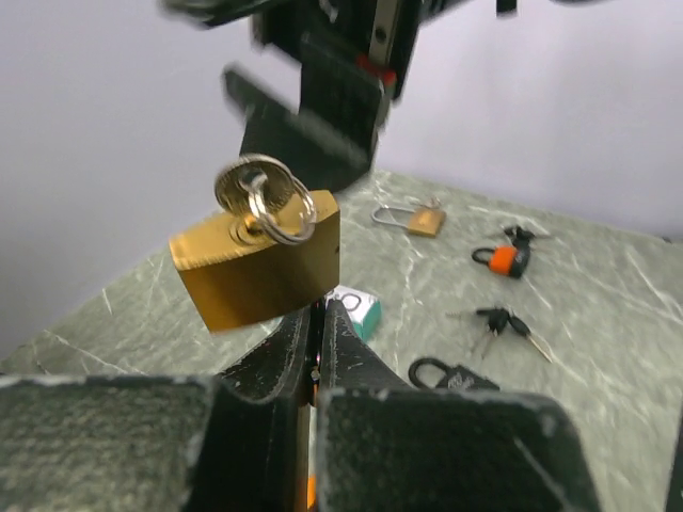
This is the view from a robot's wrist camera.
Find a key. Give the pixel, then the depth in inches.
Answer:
x=255, y=191, 3.6 inches
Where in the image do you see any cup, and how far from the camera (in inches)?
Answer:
No cup in view, so I can't say.
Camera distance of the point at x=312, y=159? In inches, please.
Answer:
7.6 inches
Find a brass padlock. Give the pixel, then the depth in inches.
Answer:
x=257, y=261, 3.4 inches
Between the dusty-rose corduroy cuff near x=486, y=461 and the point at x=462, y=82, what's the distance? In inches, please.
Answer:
I can't tell, because I don't see any dusty-rose corduroy cuff.
